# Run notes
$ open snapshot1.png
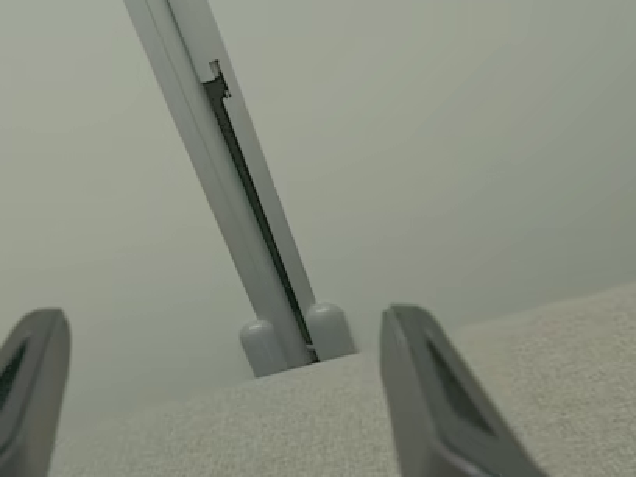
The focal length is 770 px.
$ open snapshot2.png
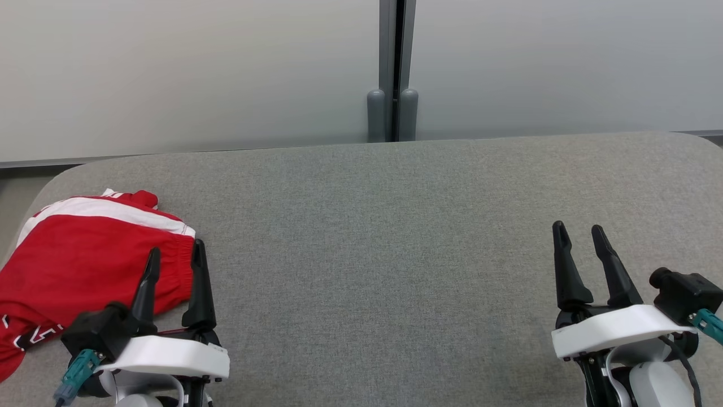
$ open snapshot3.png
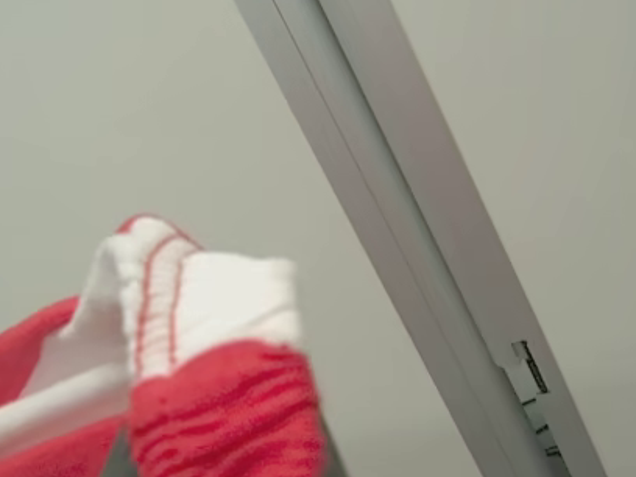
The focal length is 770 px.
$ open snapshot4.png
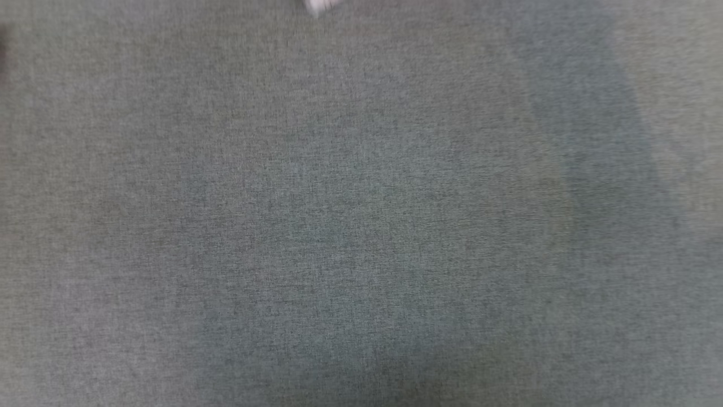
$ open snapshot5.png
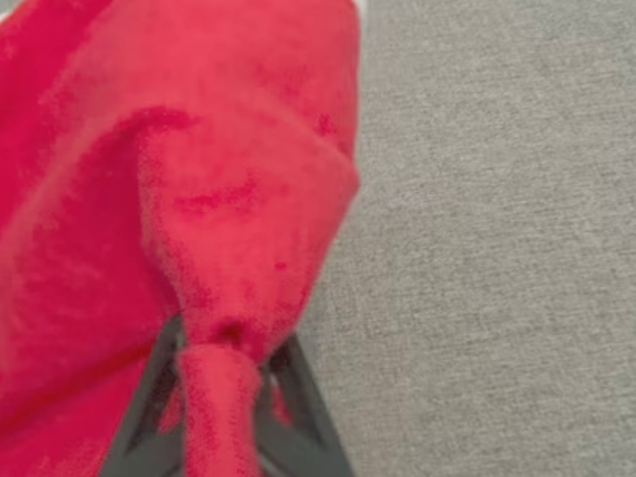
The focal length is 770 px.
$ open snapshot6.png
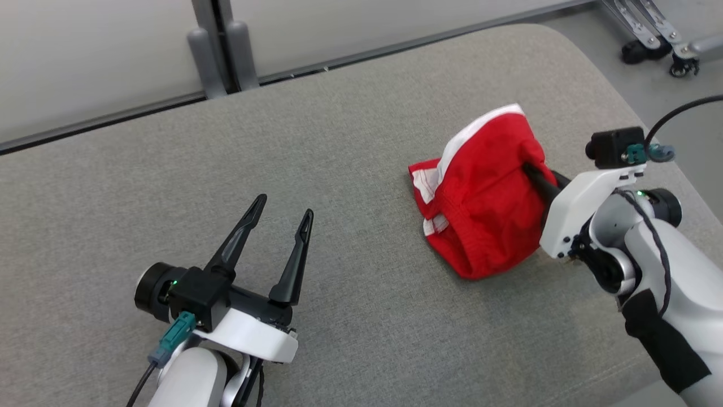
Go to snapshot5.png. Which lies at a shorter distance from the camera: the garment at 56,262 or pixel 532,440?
garment at 56,262
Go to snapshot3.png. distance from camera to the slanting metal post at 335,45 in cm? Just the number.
40.2
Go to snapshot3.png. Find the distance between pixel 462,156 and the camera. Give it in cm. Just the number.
39.8
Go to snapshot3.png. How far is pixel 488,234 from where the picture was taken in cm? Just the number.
41.0
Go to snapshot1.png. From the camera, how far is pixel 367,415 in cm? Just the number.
38.3
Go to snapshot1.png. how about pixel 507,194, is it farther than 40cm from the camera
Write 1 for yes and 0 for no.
1
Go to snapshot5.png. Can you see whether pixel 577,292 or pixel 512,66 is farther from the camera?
pixel 512,66
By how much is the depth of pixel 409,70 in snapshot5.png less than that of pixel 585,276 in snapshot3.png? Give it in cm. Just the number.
12.6
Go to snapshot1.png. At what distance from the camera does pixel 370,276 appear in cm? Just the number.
75.7
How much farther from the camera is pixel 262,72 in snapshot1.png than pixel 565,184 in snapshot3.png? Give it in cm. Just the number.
29.4
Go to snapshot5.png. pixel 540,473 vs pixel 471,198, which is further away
pixel 471,198
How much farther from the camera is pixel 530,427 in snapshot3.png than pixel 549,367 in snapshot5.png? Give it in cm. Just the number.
24.7
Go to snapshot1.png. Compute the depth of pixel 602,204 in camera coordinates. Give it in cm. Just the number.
73.0
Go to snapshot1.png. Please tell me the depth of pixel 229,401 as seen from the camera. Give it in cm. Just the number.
44.0
